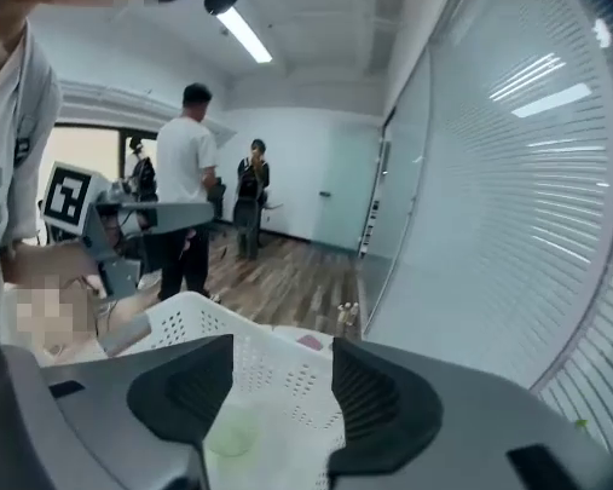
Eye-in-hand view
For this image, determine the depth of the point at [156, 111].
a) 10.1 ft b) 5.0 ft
b) 5.0 ft
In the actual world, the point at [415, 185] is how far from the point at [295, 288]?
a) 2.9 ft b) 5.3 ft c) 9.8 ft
b) 5.3 ft
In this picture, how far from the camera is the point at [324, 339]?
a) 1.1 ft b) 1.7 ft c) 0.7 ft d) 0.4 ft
b) 1.7 ft
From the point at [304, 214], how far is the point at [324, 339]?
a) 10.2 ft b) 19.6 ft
a) 10.2 ft
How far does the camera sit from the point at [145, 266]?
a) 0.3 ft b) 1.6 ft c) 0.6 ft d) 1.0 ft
c) 0.6 ft
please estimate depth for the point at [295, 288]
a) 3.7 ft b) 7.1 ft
b) 7.1 ft
